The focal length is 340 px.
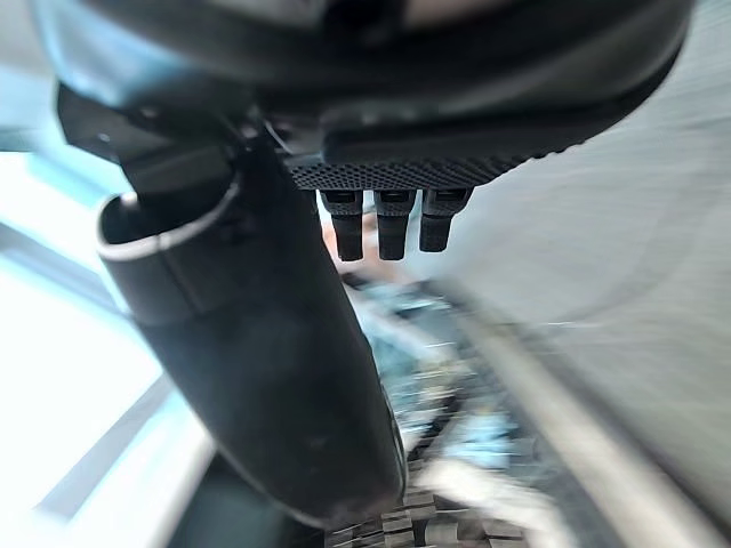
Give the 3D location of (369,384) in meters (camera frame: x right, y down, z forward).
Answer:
(0.000, 0.023, 0.075)

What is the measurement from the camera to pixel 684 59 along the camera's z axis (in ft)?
0.825

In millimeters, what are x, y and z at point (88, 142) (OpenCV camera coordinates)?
(-41, -20, 50)

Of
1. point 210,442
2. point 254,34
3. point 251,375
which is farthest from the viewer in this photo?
point 210,442

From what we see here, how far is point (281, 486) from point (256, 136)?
0.231 feet

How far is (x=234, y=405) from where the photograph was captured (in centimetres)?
6.7

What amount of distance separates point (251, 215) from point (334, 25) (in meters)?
0.029

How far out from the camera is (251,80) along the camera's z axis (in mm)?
45

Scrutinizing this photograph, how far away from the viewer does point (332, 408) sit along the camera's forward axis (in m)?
0.069

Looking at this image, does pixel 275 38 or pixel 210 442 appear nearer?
pixel 275 38

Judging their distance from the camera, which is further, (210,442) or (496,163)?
(210,442)

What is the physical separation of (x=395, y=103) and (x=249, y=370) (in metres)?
0.051

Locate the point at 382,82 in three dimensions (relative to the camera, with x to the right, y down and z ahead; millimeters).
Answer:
(2, -27, 47)

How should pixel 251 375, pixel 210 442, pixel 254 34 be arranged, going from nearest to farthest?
1. pixel 254 34
2. pixel 251 375
3. pixel 210 442

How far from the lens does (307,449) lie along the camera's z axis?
72 millimetres

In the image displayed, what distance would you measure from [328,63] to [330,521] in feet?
0.310

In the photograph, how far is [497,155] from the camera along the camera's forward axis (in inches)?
2.44

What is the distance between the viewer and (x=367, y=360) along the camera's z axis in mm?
75

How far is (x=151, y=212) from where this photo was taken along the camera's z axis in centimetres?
5.7

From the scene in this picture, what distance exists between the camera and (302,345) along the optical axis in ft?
0.210

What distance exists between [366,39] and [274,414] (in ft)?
0.209

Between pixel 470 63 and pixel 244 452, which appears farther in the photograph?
pixel 244 452

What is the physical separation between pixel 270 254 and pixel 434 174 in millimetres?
45
